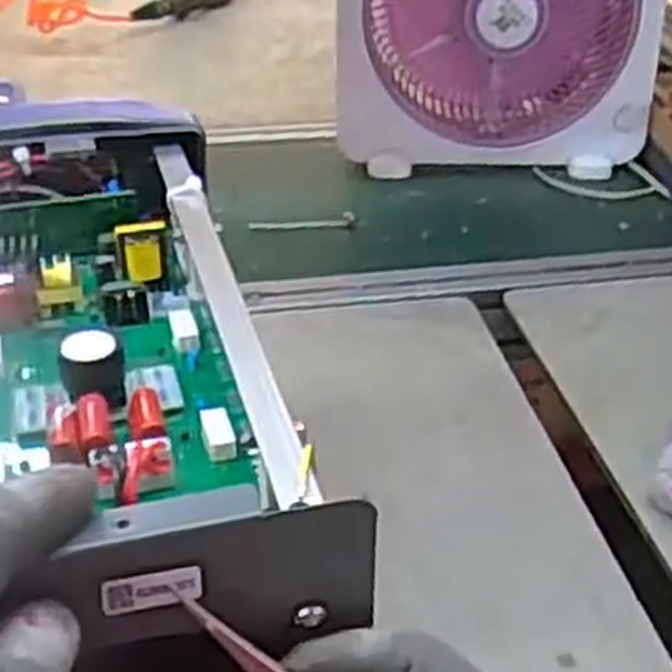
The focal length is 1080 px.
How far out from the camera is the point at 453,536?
2.225 feet

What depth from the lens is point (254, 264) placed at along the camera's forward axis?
3.105 feet

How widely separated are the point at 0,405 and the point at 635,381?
521 millimetres

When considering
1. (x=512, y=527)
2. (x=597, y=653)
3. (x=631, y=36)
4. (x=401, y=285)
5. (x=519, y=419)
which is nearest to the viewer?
(x=597, y=653)

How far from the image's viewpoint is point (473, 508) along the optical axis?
697 mm

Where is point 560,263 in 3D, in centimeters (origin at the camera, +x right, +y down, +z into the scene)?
(21.0, -6.8, 100.0)

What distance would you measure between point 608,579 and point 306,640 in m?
0.356

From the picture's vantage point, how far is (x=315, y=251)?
0.980 meters

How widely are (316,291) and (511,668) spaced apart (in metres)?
0.410

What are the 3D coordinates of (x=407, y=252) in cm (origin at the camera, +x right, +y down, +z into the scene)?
(6.6, -7.7, 99.3)

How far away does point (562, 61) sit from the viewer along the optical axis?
1107 mm

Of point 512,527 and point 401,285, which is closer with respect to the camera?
point 512,527

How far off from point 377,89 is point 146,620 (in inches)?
34.12

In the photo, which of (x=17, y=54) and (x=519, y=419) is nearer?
(x=519, y=419)

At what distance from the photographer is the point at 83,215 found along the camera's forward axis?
1.807ft

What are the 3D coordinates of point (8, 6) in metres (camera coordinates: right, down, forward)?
(-0.451, -0.454, 1.510)

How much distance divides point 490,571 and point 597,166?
0.622 meters

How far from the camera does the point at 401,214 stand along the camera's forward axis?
105.8cm

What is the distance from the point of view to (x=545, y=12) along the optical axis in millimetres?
1069

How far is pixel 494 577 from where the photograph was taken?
651 millimetres

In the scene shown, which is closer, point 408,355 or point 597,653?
point 597,653

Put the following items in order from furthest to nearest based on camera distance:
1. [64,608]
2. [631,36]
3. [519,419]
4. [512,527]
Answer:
[631,36]
[519,419]
[512,527]
[64,608]

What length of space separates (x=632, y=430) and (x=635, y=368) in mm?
72
